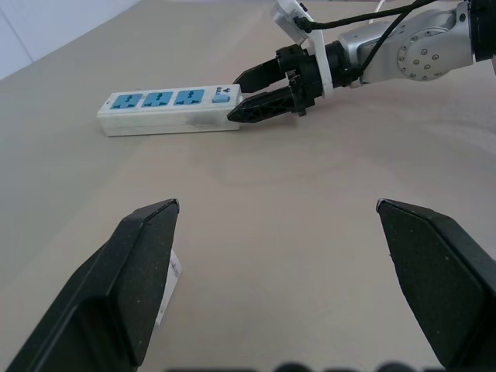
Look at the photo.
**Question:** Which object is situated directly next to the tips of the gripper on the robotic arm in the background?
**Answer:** A white power strip with blue sockets

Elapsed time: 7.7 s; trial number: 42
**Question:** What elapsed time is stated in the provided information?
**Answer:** 7.7 s

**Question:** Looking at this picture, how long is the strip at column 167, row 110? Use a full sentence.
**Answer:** End to end, the strip at column 167, row 110 spans about 0.164 m.

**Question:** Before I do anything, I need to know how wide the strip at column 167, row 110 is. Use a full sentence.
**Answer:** The span of the strip at column 167, row 110 from edge to edge is 0.056 m.

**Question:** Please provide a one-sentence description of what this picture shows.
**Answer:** A robotic arm with a black gripper is positioned at one end of a white power strip with blue sockets on a plain, light brownish surface, while the dark fingers of another gripper frame the view in the foreground.

